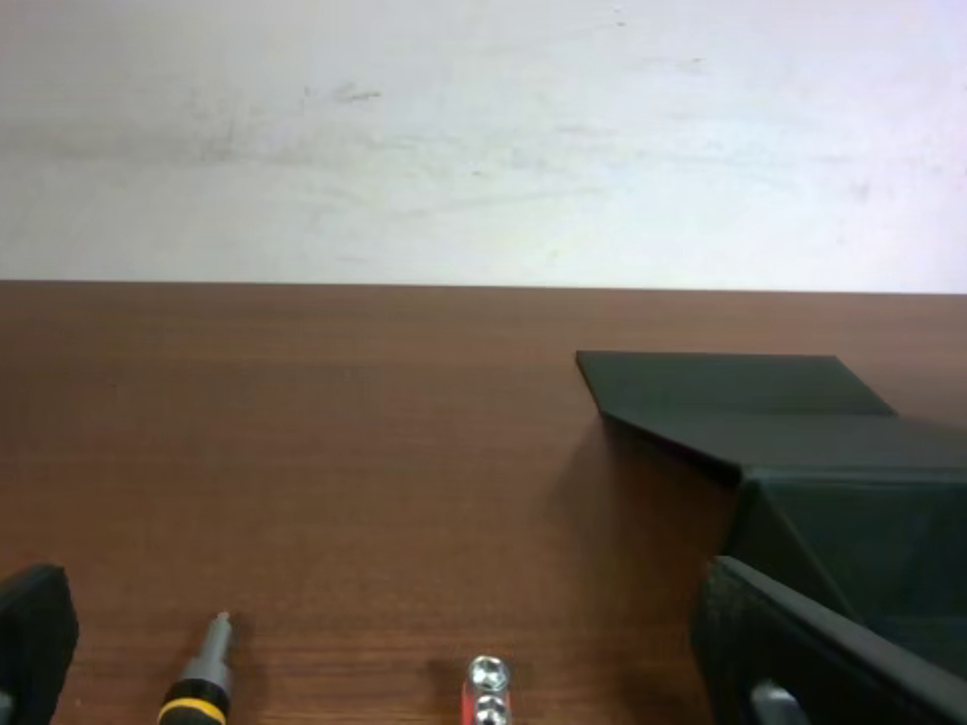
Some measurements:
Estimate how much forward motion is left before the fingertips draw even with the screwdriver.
10.0 centimetres
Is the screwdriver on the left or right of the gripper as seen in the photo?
left
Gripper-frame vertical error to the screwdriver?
14.3 centimetres down
